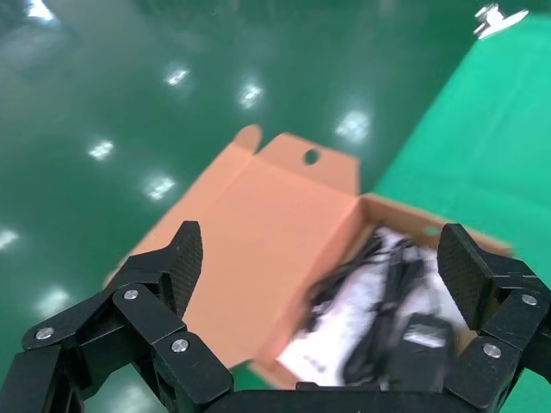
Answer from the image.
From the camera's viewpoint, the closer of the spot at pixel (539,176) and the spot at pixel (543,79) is the spot at pixel (539,176).
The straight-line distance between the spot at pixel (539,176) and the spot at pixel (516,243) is 10.2 cm.
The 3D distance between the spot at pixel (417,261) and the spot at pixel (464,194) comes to 11.6 cm.
